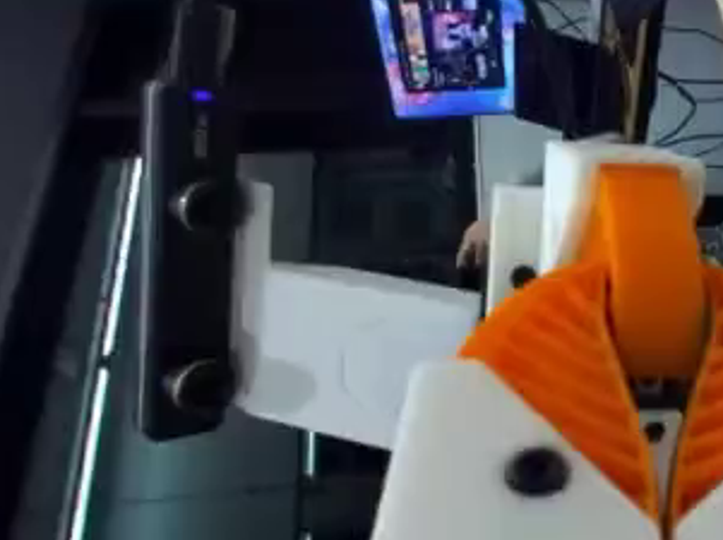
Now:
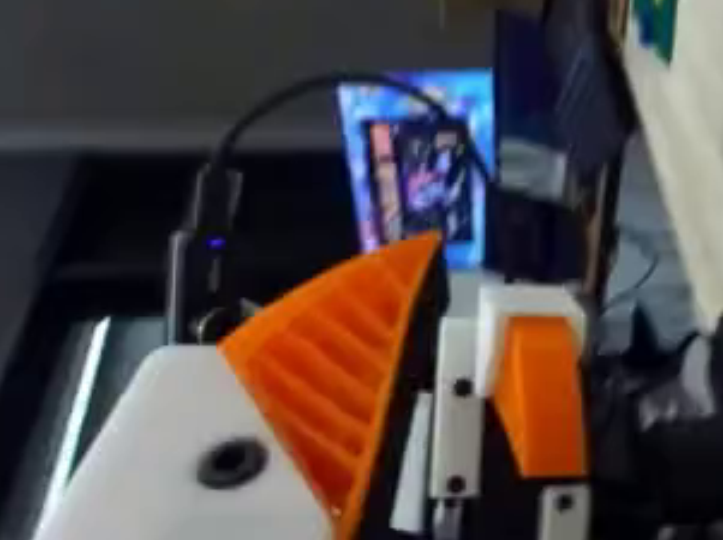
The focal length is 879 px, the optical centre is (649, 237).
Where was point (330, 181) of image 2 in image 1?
[351, 20]
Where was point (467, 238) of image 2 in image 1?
[498, 85]
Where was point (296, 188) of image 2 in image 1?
[313, 27]
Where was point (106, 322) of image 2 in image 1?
[140, 163]
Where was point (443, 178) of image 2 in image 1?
[470, 18]
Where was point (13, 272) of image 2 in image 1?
[36, 112]
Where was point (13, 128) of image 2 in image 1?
out of view
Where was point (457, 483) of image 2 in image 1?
hidden
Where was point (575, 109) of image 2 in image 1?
out of view
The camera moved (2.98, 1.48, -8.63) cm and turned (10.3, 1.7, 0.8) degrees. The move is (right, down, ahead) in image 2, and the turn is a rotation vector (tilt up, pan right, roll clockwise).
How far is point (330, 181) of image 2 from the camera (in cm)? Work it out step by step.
Match in image 1: (351, 20)
Lens distortion: small
With the camera's turn undone = (351, 20) rotated by (-10.3, -1.7, -0.8) degrees = (328, 185)
Parallax in y = 185 - 181 = 4 px, too small to triangulate
Depth ~ 308.6 cm
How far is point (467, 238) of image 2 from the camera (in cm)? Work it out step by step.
Match in image 1: (498, 85)
Lens distortion: small
With the camera's turn undone = (498, 85) rotated by (-10.3, -1.7, -0.8) degrees = (472, 246)
Parallax in y = 246 - 238 = 8 px, too small to triangulate
Depth ~ 199.3 cm
